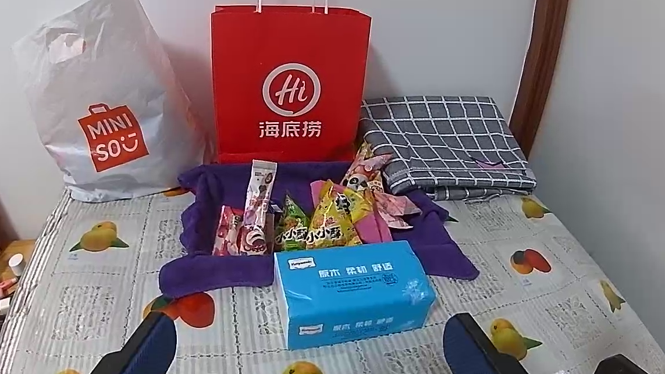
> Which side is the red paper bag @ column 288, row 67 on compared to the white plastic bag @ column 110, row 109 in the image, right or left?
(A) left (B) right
(B) right
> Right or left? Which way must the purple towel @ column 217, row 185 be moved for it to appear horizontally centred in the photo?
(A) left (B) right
(B) right
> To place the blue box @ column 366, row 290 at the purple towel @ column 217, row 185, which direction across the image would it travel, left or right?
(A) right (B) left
(B) left
